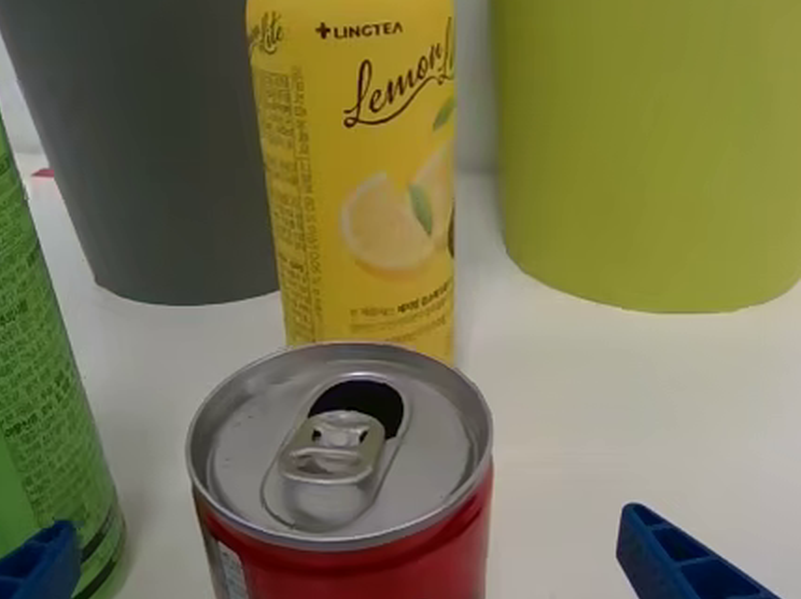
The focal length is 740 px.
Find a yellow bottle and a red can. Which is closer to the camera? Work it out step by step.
Yellow bottle: at (351, 40), depth ≈ 19.8 cm
Red can: at (344, 532), depth ≈ 10.6 cm
Comparison: 10.6 < 19.8
Closer to the camera: red can
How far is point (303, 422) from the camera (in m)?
0.13
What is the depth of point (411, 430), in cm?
12.6
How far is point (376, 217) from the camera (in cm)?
22.5
